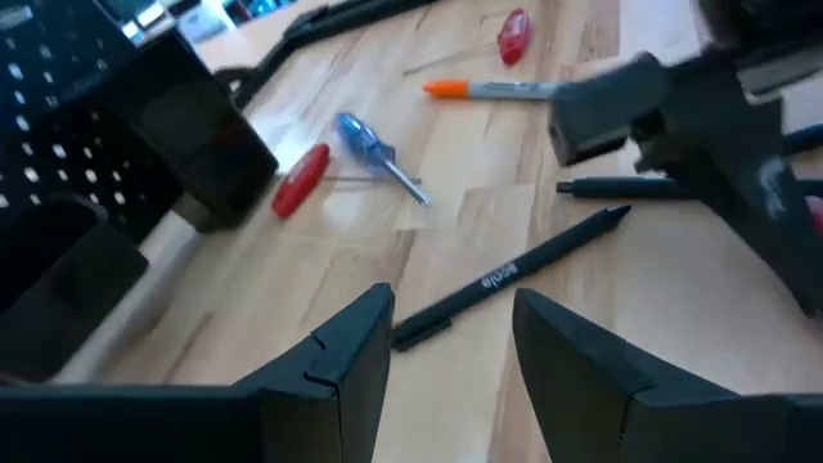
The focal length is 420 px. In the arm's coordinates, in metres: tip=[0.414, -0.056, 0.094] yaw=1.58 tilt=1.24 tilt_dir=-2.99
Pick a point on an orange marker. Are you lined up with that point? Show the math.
Orange marker: at (444, 89)
Spot straight below the gripper: (525, 437)
Error right in the picture ≈ -0.005 m
Error up in the picture ≈ 0.273 m
Picture right, in the arm's axes = (cos(yaw), sin(yaw)) = (cos(1.58), sin(1.58)) = (-0.009, 1.000)
Picture up, in the arm's axes = (-sin(yaw), cos(yaw)) = (-1.000, -0.009)
Move = error right * picture right + error up * picture up = -0.005 * (-0.009, 1.000) + 0.273 * (-1.000, -0.009) = (-0.273, -0.007) m
Goal = tip + move = (0.414, -0.056) + (-0.273, -0.007) = (0.141, -0.063) m
Distance to move = sqrt((-0.273)^2 + (-0.007)^2) = 0.273 m
Lined up (within 0.02 m)? 0.273 >= 0.02, so no
